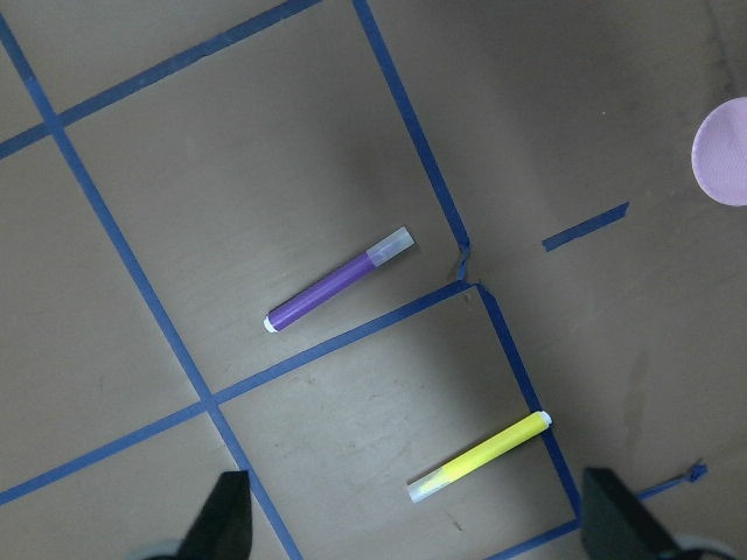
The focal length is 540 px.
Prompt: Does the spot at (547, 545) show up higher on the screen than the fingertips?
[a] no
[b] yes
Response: [a]

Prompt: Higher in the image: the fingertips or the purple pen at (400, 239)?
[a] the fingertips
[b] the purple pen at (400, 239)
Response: [b]

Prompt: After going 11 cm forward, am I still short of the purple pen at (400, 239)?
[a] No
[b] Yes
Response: [b]

